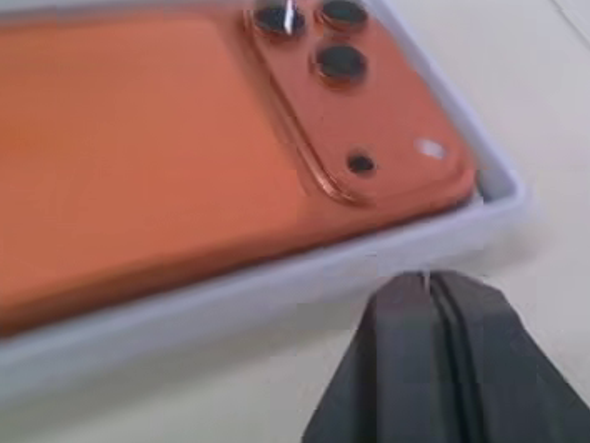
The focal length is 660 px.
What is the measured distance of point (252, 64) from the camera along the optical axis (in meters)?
0.19

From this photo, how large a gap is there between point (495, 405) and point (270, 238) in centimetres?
9.8

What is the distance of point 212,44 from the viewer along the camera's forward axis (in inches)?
7.69

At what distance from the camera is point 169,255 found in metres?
0.15

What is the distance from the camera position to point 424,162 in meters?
0.18

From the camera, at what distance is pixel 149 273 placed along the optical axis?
0.475 feet

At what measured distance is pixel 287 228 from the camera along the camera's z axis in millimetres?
158

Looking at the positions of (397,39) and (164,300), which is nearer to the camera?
(164,300)

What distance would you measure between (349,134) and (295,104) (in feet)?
0.06

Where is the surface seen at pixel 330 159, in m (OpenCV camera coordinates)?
(0.010, -0.016, 0.171)

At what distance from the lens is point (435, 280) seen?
0.283ft

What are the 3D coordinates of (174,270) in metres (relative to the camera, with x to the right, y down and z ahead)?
(-0.026, 0.011, 0.147)

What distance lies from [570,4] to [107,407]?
260 millimetres

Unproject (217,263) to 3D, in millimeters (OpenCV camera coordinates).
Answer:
(-17, 10, 151)

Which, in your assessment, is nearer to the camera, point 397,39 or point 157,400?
point 157,400

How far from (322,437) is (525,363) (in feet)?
0.07

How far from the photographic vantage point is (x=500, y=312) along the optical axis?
7.5 cm

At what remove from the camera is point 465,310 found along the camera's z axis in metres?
0.08

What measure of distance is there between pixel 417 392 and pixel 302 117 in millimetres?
123

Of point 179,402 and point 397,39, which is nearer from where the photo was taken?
point 179,402

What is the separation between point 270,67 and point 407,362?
0.443 feet
